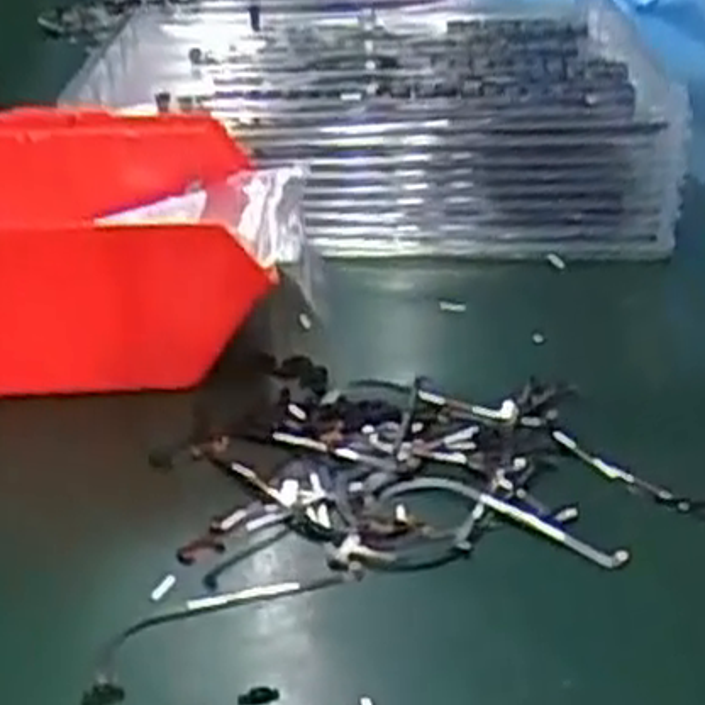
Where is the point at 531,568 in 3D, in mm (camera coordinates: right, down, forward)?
(53, 63, 361)

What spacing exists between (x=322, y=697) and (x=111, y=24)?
63.5 centimetres

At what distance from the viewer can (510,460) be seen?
0.409 metres

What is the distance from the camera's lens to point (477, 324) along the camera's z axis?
1.835 ft

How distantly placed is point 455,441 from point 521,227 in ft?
0.524

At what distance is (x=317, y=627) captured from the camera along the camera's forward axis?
343mm

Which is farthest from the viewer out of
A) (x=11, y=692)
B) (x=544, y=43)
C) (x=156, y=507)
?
(x=544, y=43)

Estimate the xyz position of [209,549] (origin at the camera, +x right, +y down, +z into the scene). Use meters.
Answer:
(-0.043, 0.059, 0.370)

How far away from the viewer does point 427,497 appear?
39.3 cm

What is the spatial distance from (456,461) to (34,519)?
0.447 feet

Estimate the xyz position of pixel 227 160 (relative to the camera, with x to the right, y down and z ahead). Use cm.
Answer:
(-5.0, -7.6, 52.5)

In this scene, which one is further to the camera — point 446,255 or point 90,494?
point 446,255

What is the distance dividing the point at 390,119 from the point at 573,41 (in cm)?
12.1

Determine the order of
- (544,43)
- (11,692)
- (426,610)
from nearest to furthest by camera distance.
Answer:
(11,692) < (426,610) < (544,43)

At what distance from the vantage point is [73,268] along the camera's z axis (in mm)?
423

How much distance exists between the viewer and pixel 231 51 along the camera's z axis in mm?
637

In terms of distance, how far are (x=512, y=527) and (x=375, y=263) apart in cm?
20.3

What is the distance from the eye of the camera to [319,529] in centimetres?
37.8

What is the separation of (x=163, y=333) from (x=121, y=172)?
103 mm

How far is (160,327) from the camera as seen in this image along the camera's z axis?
44.1cm

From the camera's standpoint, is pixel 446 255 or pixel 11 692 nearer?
pixel 11 692

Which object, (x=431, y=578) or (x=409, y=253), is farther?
(x=409, y=253)

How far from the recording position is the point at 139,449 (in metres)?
0.421
